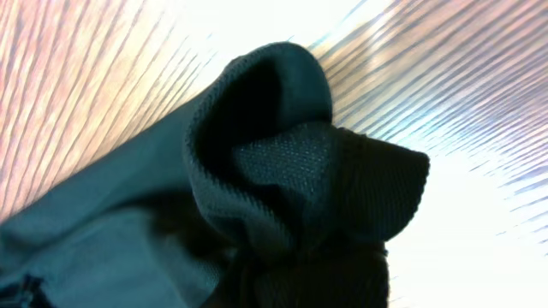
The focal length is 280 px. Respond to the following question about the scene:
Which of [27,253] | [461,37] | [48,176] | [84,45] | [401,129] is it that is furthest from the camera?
[27,253]

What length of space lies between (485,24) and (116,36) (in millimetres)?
206

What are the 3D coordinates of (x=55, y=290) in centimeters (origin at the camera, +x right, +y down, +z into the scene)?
(-23.7, 15.1, 30.2)

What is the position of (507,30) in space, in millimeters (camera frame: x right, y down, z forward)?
(110, -57, 129)

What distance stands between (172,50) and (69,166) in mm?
151

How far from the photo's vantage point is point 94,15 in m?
0.173

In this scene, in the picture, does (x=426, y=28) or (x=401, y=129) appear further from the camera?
(x=401, y=129)

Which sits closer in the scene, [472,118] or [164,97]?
[472,118]

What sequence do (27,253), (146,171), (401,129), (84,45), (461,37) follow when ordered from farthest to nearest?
(27,253) → (146,171) → (84,45) → (401,129) → (461,37)

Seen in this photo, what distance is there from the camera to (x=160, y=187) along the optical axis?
0.720ft

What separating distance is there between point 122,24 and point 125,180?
0.118 metres

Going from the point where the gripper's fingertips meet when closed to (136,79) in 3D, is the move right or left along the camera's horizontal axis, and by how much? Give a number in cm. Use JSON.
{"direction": "left", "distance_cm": 9.1}

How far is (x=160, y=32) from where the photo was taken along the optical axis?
0.168m

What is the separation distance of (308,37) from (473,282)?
0.201 metres

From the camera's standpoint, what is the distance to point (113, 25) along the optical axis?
0.173 meters

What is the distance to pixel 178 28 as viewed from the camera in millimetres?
165

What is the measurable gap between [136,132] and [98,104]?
3.4cm

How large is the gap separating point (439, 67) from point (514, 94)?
3.9 centimetres

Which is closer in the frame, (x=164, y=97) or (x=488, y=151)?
(x=488, y=151)

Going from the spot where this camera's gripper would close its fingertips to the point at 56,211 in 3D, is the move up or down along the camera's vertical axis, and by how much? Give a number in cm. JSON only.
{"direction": "down", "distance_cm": 2.0}

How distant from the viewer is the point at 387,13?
0.448 ft

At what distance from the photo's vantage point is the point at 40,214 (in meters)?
0.263

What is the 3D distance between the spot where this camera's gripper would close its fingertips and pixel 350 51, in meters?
0.112

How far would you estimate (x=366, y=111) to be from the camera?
16.0 centimetres

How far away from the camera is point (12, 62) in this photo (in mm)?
204

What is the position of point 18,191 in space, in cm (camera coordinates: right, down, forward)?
(-24.8, 3.8, 27.0)

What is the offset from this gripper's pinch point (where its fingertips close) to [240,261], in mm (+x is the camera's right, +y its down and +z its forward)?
(-8, -6, -21)
